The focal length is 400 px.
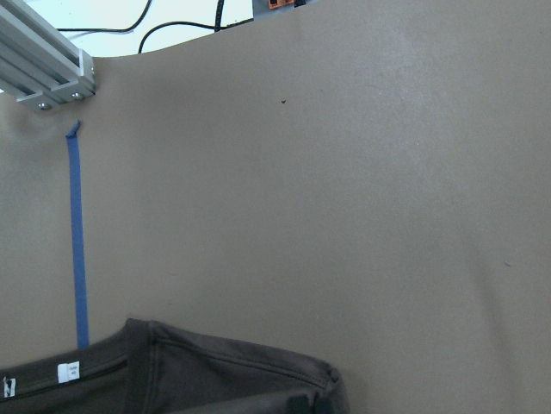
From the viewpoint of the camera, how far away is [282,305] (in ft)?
0.916

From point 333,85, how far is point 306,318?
17.5 centimetres

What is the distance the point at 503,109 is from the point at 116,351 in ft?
1.075

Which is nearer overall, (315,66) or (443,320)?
(443,320)

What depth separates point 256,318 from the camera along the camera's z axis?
28.1 centimetres

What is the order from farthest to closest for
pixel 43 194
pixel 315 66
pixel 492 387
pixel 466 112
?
pixel 43 194, pixel 315 66, pixel 466 112, pixel 492 387

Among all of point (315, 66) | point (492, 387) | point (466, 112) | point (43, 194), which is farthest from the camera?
point (43, 194)

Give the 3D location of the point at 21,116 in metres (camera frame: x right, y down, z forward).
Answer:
(-0.232, -0.082, 0.362)

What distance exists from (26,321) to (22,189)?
0.112m

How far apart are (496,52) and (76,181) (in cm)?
34.4

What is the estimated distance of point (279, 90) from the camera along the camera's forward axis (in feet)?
1.036

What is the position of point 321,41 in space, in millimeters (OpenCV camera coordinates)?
(36, -131, 318)

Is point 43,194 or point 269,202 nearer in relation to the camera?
point 269,202

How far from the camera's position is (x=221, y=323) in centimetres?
28.5

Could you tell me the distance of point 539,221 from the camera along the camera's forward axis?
25.8cm

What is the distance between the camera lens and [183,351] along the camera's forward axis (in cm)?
28.4

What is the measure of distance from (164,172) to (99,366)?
154 millimetres

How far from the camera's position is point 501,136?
0.901ft

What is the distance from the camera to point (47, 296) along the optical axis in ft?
1.043

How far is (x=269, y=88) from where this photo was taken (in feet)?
1.044

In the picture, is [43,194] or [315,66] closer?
[315,66]

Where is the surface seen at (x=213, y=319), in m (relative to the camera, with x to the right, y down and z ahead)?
(-0.046, 0.082, 0.287)

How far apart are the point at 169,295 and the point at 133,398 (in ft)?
0.244
